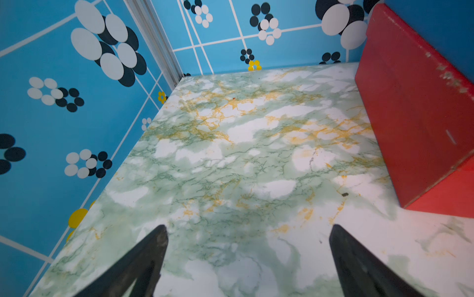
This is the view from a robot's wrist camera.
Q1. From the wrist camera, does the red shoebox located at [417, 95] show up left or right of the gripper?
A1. right

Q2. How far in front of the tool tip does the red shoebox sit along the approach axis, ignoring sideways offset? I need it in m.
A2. 0.099

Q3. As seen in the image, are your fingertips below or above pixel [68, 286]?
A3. above

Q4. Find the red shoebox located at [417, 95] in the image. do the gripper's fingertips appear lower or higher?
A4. lower

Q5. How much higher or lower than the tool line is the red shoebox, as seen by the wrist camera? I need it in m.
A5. up: 0.051

